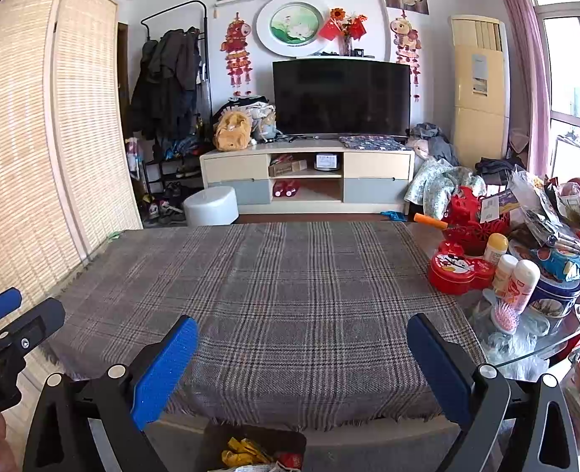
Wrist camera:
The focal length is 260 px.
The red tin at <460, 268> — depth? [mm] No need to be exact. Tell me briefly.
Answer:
The estimated depth of the red tin at <460, 268> from the camera is 436 millimeters.
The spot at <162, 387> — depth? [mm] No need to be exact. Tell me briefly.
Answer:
The estimated depth of the spot at <162, 387> from the camera is 75 millimeters.
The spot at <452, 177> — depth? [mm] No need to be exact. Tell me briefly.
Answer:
The estimated depth of the spot at <452, 177> from the camera is 1521 millimeters.
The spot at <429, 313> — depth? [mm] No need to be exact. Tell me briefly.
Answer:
The estimated depth of the spot at <429, 313> from the camera is 400 millimeters.
